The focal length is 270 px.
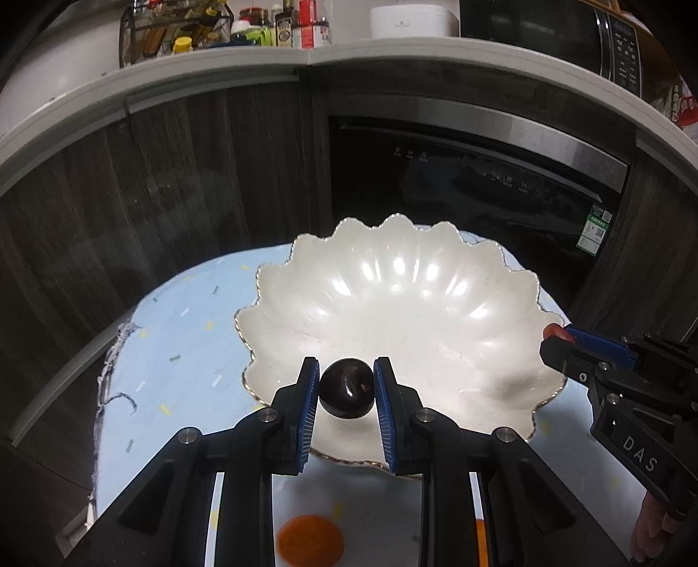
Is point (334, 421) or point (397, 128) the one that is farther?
point (397, 128)

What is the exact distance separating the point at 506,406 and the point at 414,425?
16.0 cm

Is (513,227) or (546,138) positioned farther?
(513,227)

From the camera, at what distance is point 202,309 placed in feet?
0.99

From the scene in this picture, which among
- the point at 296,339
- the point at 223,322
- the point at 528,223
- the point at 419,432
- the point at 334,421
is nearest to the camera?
the point at 419,432

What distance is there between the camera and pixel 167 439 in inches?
7.01

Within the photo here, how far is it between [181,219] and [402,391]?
465mm

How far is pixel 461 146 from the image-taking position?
14.75 inches

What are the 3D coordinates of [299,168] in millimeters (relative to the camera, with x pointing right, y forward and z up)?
(-104, 563, 296)

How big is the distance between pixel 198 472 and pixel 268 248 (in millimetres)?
380

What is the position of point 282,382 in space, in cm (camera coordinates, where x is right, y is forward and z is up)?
(-4.7, 19.3, -6.5)

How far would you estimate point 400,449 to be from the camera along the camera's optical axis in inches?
2.50

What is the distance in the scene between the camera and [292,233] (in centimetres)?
64.3

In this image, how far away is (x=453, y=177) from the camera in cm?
42.2

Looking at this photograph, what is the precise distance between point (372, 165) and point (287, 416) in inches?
21.29

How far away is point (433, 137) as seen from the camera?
1.299 feet

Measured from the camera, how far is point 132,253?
0.34m

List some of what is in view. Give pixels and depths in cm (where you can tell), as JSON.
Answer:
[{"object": "orange fruit", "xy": [311, 541]}, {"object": "dark round cherry", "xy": [347, 388], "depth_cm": 10.9}, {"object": "pale blue tablecloth", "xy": [183, 349], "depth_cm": 25.6}, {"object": "white scalloped bowl", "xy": [393, 301], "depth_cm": 30.1}]
